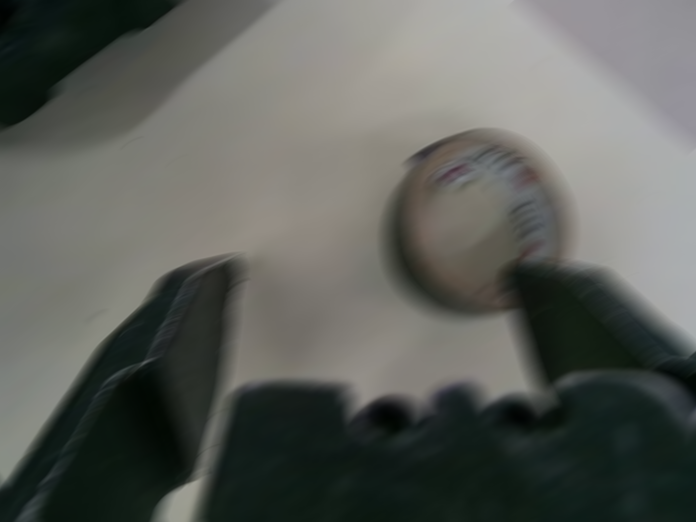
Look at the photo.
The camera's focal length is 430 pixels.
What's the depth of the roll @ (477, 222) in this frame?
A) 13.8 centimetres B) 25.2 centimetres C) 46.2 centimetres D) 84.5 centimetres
A)

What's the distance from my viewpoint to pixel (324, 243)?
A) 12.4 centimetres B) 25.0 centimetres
A)

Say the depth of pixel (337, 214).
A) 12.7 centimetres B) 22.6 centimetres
A)

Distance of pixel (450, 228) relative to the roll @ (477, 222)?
1.1 centimetres

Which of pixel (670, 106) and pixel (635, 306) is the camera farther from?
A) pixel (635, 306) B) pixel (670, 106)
B)

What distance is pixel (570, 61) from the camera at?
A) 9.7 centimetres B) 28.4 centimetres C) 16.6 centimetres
C)

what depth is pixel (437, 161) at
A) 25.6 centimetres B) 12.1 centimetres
B)

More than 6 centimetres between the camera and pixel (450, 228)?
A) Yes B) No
A)

